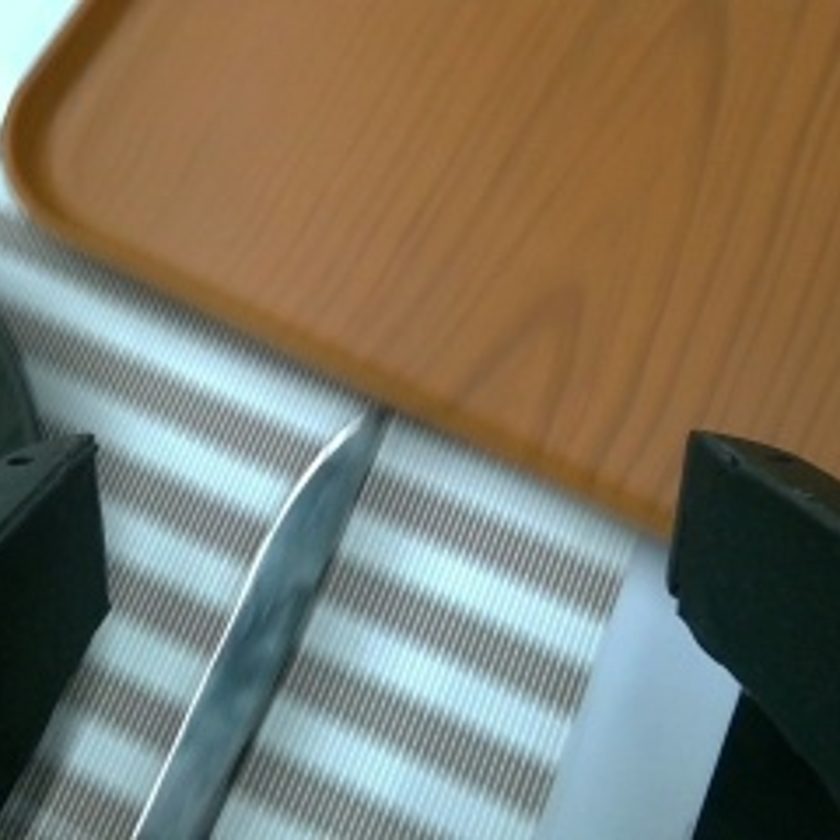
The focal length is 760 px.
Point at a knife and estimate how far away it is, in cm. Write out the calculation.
Pixel: (264, 621)
Opposite edges: (237, 614), (297, 640)
Apparent span = sqrt((297 - 237)**2 + (640 - 614)**2) = 65 px
Actual span ~ 1.5 cm
Depth = focal length * actual span / apparent span = 760 * 1.5 / 65 = 17.5 cm
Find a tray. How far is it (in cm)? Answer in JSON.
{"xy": [568, 211], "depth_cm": 19.8}
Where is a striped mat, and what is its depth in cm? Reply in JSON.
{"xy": [411, 579], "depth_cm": 17.9}
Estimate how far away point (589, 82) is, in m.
0.208
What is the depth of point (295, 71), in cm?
21.3
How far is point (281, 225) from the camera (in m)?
0.201
